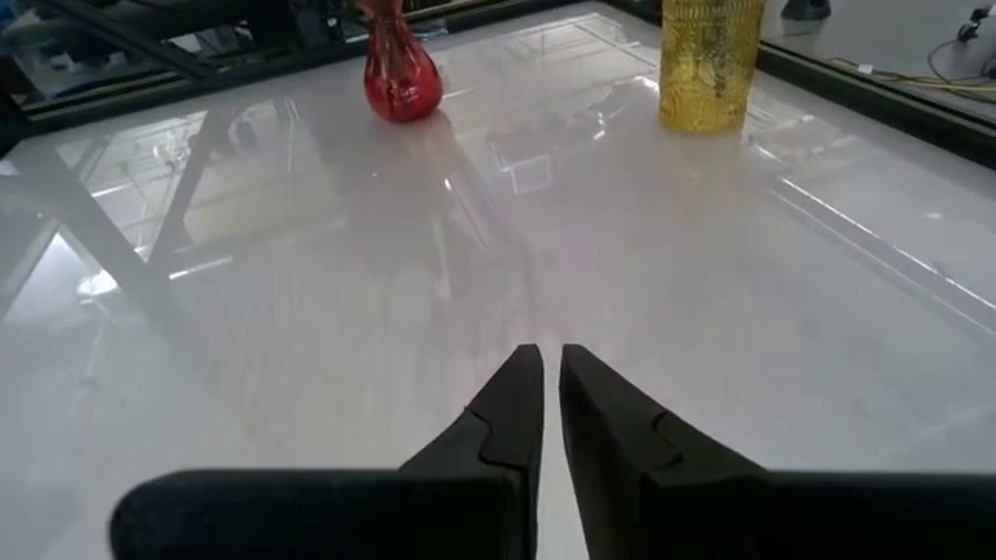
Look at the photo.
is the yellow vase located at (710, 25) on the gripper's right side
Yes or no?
Yes
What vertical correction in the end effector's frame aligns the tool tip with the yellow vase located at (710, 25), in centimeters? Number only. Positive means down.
-9.7
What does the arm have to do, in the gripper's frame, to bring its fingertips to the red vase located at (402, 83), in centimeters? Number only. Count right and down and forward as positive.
(-9.9, -6.4, 36.4)
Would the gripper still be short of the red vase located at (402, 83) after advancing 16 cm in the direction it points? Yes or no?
Yes
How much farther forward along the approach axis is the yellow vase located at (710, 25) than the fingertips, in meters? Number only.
0.254
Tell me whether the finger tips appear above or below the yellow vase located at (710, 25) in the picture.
Below
